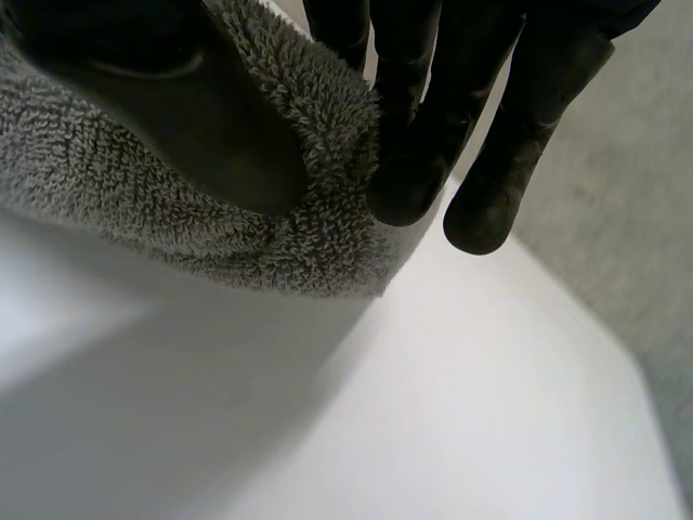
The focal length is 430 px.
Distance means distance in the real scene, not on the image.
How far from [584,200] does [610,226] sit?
51mm

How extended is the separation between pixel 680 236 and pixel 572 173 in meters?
0.160

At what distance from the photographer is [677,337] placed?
60.4 centimetres

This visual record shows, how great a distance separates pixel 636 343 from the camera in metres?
0.627

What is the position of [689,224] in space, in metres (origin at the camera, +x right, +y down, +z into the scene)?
(0.455, -0.042, 0.555)

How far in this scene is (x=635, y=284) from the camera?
60.7 cm

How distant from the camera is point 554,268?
61.8 centimetres

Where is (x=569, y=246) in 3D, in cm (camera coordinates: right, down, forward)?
(33.5, -1.5, 62.9)

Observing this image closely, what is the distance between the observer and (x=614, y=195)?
582mm

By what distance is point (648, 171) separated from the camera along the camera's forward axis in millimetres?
557

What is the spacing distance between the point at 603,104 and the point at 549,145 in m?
0.080

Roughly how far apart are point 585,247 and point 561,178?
0.109 metres

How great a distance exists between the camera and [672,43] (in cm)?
50.5

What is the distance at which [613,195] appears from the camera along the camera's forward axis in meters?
0.582

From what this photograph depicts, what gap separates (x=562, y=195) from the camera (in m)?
0.611

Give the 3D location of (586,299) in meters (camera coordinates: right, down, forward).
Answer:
(0.356, 0.063, 0.619)
